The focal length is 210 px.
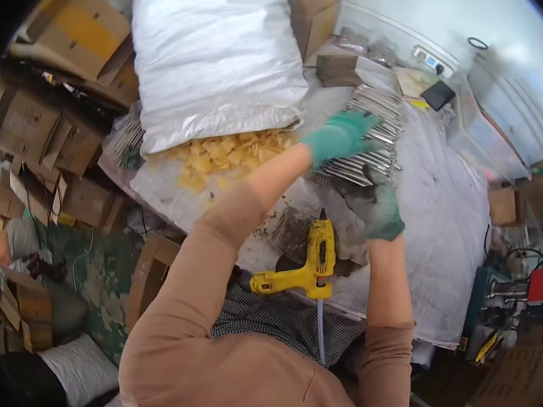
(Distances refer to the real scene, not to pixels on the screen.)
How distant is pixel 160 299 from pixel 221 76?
0.417 meters

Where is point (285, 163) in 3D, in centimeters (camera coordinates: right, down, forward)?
(1.9, -5.8, 30.0)

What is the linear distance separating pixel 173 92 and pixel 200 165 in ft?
0.624

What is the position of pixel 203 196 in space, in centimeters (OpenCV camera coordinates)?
(-15.6, -1.7, 46.5)

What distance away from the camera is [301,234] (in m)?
0.396

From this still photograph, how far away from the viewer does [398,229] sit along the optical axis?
0.885ft

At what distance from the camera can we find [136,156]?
47.6cm

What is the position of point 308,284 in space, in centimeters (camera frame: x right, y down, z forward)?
(6.8, 15.3, 37.2)

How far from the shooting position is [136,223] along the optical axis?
796 millimetres

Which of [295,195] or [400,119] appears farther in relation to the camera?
[400,119]

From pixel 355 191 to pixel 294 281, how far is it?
0.661ft

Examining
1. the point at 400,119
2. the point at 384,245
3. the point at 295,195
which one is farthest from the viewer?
the point at 400,119

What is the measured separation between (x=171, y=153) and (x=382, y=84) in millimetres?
684

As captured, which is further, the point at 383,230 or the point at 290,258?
the point at 290,258

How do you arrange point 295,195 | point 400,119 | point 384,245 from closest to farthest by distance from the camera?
point 384,245 → point 295,195 → point 400,119

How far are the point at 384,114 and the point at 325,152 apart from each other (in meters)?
0.347

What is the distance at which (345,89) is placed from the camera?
53.9 centimetres

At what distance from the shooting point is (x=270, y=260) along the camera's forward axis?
1.407 feet

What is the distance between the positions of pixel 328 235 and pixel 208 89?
392 mm

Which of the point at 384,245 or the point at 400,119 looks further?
the point at 400,119

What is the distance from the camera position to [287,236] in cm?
39.8

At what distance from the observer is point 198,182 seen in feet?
1.549

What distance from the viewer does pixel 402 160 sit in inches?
18.83
